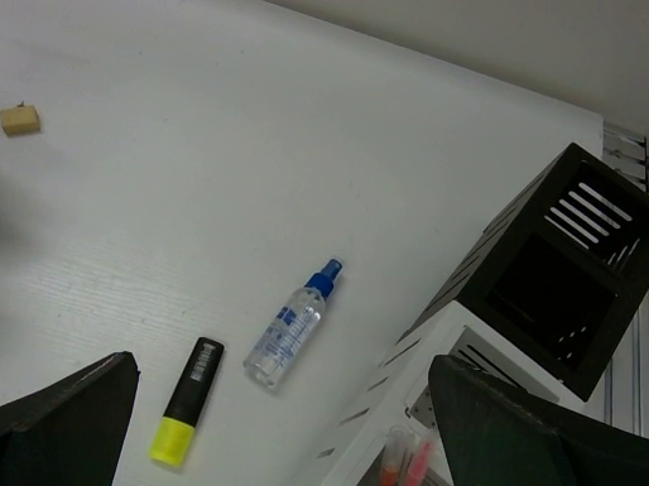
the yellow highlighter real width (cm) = 2.6
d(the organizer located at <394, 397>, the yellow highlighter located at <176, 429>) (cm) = 17.7
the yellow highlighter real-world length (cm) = 10.3
